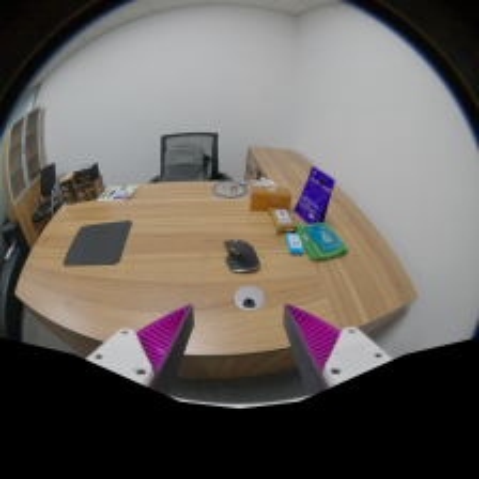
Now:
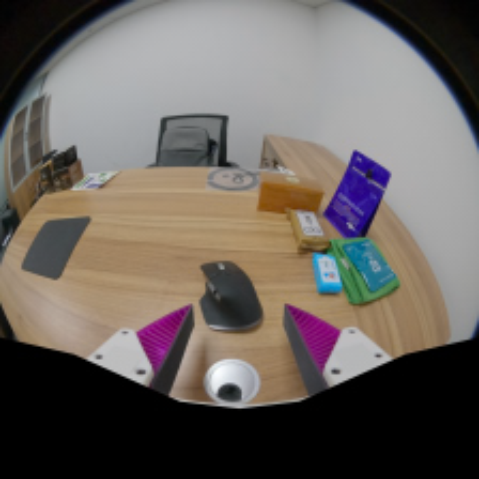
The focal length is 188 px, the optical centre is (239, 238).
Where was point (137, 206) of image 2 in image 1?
[168, 211]
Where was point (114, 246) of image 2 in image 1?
[161, 238]
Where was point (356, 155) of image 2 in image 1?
[313, 169]
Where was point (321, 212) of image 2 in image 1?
[292, 209]
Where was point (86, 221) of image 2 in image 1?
[128, 224]
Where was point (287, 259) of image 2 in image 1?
[270, 237]
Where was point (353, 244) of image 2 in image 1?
[312, 227]
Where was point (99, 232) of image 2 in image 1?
[144, 230]
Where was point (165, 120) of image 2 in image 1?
[165, 138]
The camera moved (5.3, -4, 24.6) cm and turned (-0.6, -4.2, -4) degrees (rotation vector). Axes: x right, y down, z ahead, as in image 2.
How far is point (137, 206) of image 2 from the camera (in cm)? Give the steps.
In image 1: (168, 211)
Lens distortion: too large to triangulate
Estimated depth ≈ 42.5 cm
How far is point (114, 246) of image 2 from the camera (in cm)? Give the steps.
In image 1: (161, 238)
Lens distortion: too large to triangulate
Estimated depth ≈ 31.7 cm
